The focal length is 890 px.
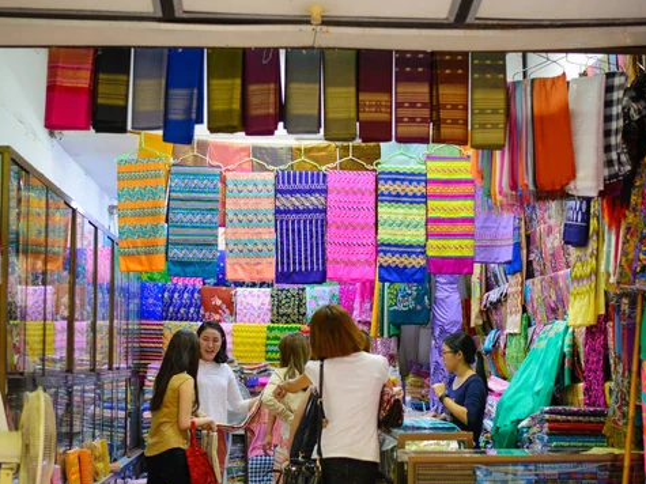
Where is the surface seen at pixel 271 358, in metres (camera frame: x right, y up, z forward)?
(-0.58, -1.31, 10.06)

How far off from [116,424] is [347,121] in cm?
473

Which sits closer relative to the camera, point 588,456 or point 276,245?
point 588,456

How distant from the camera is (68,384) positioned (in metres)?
6.35

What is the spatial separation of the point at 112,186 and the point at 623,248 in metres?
9.83

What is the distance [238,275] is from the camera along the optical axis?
6778mm

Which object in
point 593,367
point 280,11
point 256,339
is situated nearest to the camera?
point 280,11

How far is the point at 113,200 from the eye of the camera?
14.9 m

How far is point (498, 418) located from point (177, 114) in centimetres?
330

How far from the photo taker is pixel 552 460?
5024mm

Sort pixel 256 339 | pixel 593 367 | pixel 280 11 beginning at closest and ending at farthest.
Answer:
1. pixel 280 11
2. pixel 593 367
3. pixel 256 339

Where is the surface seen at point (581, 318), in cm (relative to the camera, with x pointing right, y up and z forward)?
(168, -50, 582)

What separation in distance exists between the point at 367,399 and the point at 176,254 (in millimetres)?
2224

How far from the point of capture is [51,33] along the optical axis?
4927 mm

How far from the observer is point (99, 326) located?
7891 millimetres

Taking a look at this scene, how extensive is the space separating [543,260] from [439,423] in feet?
6.61

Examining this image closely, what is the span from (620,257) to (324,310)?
174 cm

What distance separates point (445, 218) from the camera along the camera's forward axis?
263 inches

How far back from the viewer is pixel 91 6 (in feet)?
15.4

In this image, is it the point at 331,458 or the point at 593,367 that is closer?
the point at 331,458

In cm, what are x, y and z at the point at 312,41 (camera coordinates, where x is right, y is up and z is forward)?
(-6, 114, 509)

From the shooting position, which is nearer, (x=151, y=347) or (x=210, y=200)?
(x=210, y=200)

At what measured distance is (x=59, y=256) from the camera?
20.4 ft
